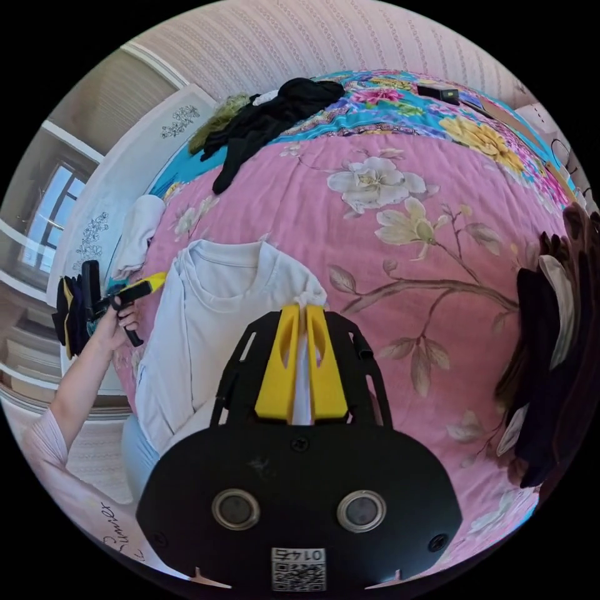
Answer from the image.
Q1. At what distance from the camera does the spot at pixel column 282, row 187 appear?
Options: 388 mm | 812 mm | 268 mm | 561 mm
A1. 268 mm

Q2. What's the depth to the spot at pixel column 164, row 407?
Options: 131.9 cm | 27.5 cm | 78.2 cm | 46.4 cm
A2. 27.5 cm

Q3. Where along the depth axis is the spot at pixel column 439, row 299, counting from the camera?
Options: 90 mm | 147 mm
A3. 147 mm

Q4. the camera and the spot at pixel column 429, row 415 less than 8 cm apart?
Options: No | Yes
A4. No

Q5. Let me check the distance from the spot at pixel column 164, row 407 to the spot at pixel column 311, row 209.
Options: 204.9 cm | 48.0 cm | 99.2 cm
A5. 48.0 cm

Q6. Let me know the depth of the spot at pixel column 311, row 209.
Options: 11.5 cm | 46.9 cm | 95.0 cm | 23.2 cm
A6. 23.2 cm

